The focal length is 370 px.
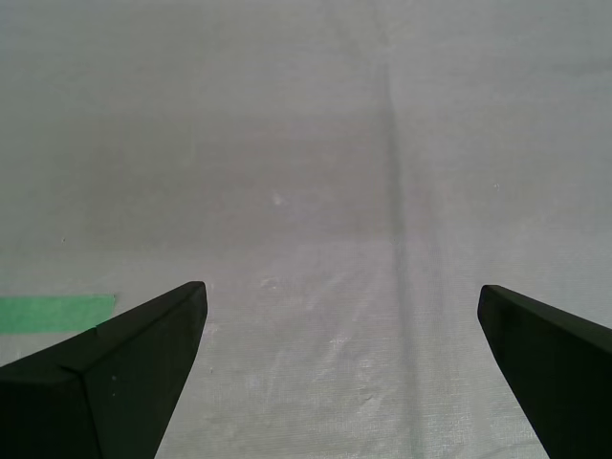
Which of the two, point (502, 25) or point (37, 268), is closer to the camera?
point (37, 268)

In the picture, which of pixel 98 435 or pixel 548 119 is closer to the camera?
pixel 98 435

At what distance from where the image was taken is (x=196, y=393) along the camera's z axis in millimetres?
195

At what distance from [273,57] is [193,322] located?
190 mm

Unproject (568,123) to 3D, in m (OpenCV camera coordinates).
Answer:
(0.169, -0.071, 0.242)

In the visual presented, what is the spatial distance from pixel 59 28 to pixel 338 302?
23.5cm

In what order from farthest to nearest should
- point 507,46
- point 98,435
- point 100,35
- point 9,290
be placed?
1. point 507,46
2. point 100,35
3. point 9,290
4. point 98,435

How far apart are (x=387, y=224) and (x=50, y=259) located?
0.190 m

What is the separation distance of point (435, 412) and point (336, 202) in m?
0.131

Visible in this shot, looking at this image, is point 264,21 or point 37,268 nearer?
point 37,268

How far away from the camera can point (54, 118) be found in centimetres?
21.3

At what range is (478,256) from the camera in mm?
221

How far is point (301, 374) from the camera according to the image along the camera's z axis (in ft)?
0.660

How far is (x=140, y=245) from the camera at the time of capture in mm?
206

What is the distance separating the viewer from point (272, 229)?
0.701 ft

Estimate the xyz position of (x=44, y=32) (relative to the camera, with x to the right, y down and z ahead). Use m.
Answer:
(-0.161, -0.119, 0.220)

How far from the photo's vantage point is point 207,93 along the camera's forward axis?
224 millimetres

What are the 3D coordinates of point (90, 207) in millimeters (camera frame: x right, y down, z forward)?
(-125, -14, 206)

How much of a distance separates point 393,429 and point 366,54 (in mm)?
226

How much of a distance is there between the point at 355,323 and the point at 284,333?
0.040 m

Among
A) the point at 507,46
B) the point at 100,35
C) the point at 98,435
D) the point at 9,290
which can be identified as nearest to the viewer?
the point at 98,435

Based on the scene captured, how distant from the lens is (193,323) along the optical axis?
0.095 m

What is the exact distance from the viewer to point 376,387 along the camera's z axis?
203 mm
